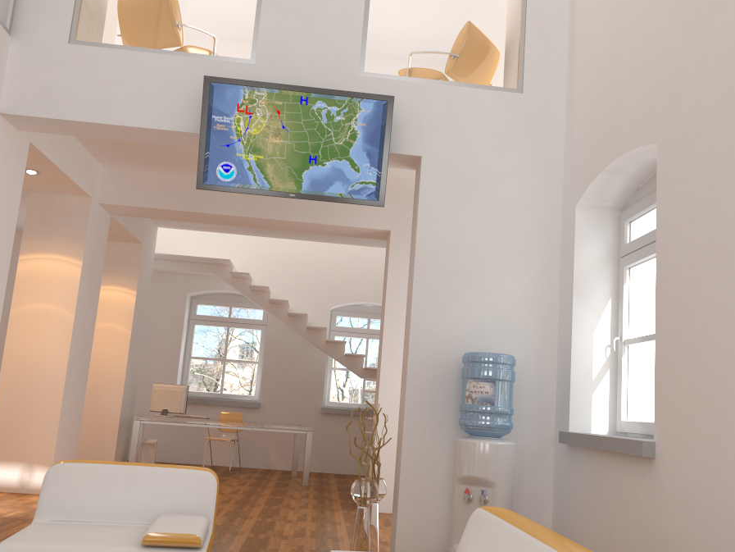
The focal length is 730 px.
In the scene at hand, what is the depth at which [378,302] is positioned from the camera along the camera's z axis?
1185cm

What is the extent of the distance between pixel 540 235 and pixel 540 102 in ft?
3.54

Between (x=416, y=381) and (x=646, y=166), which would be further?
(x=416, y=381)

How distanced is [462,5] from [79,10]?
9.77ft

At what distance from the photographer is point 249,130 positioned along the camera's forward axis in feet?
17.6

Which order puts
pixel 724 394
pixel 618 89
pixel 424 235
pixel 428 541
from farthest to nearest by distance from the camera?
1. pixel 424 235
2. pixel 428 541
3. pixel 618 89
4. pixel 724 394

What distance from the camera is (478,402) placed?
4.89 metres

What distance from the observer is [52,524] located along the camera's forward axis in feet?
12.3

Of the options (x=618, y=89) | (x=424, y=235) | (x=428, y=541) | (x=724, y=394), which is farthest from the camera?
(x=424, y=235)

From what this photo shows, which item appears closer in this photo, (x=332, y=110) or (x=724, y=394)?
(x=724, y=394)

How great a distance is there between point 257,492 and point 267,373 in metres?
3.30

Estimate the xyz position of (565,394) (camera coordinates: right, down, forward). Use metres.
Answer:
(1.41, 0.85, 5.13)

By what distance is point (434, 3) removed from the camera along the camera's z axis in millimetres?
5844

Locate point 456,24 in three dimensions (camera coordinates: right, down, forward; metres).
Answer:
(0.72, -2.01, 5.82)

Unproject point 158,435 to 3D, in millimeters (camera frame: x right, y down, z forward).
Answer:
(-3219, 2465, 11270)

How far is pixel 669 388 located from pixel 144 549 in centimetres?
265

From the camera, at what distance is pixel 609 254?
17.2 ft

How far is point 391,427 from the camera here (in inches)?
301

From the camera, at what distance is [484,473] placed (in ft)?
15.6

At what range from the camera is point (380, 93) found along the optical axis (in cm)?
566

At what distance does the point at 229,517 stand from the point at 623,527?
373 centimetres

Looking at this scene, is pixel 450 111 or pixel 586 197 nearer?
pixel 586 197

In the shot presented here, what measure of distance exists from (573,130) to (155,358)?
808cm
